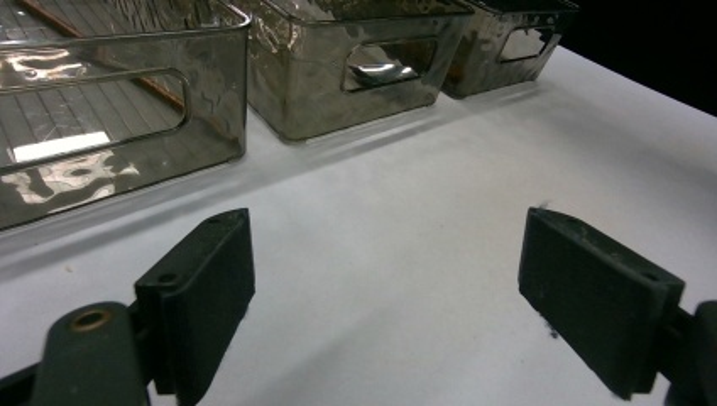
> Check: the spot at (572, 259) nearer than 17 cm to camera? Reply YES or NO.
YES
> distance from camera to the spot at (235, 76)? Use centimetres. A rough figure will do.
18
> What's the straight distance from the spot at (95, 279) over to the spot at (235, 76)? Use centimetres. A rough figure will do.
11
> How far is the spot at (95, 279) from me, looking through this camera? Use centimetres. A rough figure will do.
14
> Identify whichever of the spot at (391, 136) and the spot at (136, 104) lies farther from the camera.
spot at (391, 136)
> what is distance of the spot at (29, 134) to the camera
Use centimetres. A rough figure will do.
19
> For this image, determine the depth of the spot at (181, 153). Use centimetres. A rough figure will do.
18
